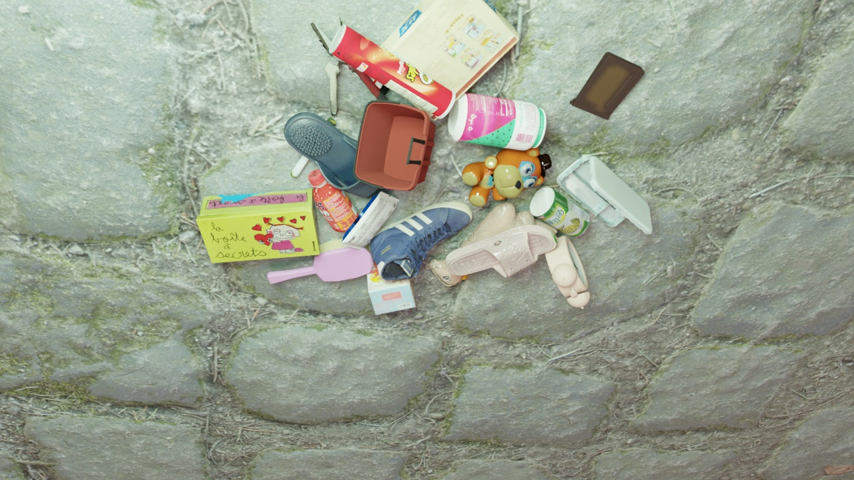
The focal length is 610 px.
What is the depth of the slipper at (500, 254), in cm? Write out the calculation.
Opposite edges: (450, 272), (553, 234)
Actual size across the view ≈ 23.0 cm
Size in the image = √((553 − 450)² + (272 − 234)²) = 110 px
Depth = focal length × actual size / size in the image = 610 × 23.0 / 110 = 127.5 cm
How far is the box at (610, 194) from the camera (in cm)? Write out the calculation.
Opposite edges: (571, 164), (649, 234)
Actual size across the view ≈ 22.1 cm
Size in the image = √((649 − 571)² + (234 − 164)²) = 105 px
Depth = focal length × actual size / size in the image = 610 × 22.1 / 105 = 128.4 cm
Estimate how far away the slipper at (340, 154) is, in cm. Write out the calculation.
Opposite edges: (292, 116), (375, 194)
Actual size across the view ≈ 21.3 cm
Size in the image = √((375 − 292)² + (194 − 116)²) = 114 px
Depth = focal length × actual size / size in the image = 610 × 21.3 / 114 = 114.0 cm
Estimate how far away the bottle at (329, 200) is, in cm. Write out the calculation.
Opposite edges: (311, 171), (350, 226)
Actual size across the view ≈ 13.3 cm
Size in the image = √((350 − 311)² + (226 − 171)²) = 67 px
Depth = focal length × actual size / size in the image = 610 × 13.3 / 67 = 121.1 cm
